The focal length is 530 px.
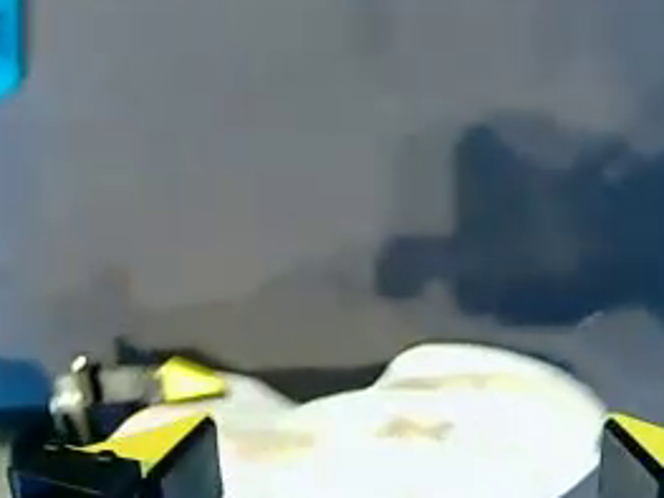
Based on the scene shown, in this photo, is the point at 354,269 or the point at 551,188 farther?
the point at 354,269

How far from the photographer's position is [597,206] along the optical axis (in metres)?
0.278

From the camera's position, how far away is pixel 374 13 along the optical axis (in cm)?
29.2

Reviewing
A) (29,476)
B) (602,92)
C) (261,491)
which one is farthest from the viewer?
(602,92)

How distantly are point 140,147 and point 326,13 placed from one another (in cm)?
14.8

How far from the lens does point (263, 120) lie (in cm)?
31.4

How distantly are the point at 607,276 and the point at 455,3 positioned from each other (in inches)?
7.27

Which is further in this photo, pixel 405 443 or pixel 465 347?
pixel 465 347

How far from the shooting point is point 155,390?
11.92 inches

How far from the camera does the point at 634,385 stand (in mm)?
284

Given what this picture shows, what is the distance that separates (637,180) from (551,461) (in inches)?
6.57

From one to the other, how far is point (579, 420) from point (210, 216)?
244 millimetres

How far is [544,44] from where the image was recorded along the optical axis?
273 millimetres

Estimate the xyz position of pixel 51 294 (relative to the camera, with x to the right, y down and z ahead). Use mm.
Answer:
(-215, 35, 365)

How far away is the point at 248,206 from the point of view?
1.056 feet

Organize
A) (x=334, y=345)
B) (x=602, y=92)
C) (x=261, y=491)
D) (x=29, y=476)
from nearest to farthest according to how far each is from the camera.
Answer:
(x=29, y=476)
(x=261, y=491)
(x=602, y=92)
(x=334, y=345)

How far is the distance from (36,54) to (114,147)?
0.378 feet

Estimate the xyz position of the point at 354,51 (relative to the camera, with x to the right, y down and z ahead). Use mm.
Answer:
(11, -115, 297)

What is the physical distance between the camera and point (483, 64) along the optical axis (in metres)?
0.282

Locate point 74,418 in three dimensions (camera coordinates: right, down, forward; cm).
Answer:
(-16.2, 10.4, 29.0)

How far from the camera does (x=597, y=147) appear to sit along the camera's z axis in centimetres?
27.4

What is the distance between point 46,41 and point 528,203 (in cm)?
36.3
